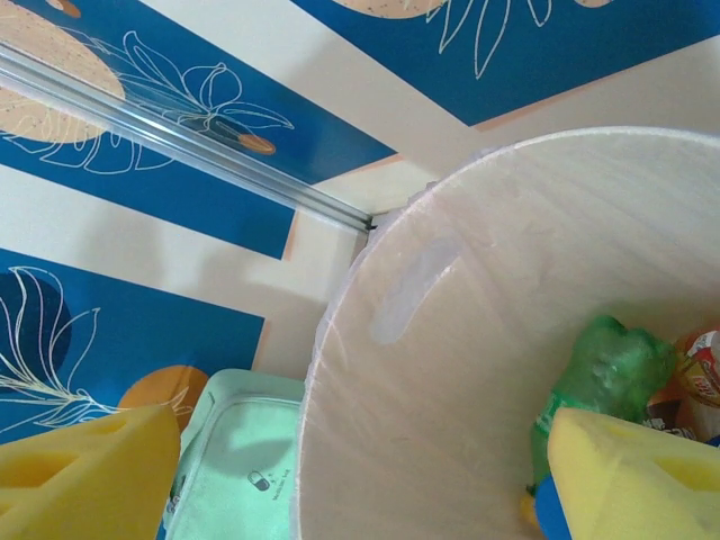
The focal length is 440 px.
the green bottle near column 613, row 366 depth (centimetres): 31.0
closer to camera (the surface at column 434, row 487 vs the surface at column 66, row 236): surface at column 434, row 487
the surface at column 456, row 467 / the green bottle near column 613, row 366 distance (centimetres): 13.3
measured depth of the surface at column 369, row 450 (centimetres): 28.4
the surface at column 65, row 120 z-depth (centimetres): 62.0
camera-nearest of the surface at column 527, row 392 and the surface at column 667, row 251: surface at column 667, row 251
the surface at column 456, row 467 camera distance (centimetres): 31.9
